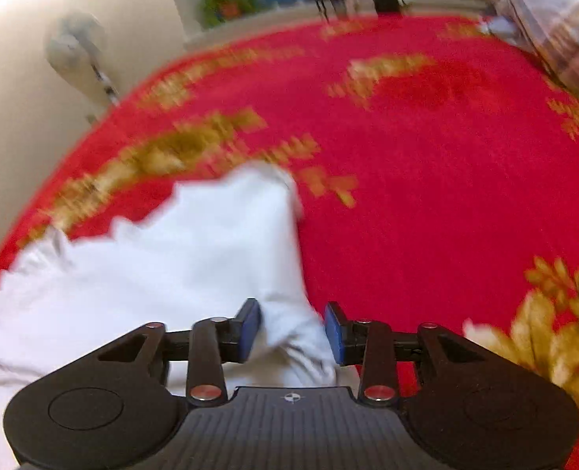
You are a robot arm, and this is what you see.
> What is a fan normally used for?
Blowing air to cool people or a room
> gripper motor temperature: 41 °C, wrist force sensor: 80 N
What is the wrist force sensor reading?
80 N
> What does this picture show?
A black two-fingered gripper is at a piece of white cloth lying on a red surface with a gold floral pattern.
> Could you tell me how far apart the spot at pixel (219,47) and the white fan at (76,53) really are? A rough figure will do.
41 in
